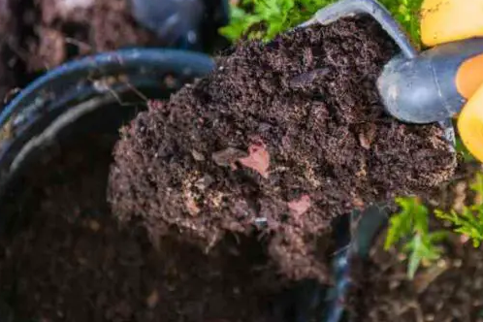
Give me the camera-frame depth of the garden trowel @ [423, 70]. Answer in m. 0.47 metres.
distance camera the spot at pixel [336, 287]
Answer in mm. 662 millimetres.
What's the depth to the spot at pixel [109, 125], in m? 0.66 metres.
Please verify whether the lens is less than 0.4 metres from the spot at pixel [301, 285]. No.
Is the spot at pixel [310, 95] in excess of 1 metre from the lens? No.
